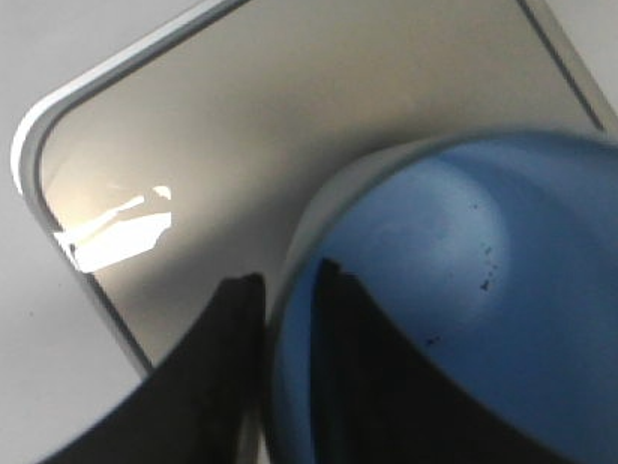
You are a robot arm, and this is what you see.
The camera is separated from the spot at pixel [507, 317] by 187 mm.
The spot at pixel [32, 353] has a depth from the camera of 215 mm.
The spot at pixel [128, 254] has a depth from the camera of 180 mm.
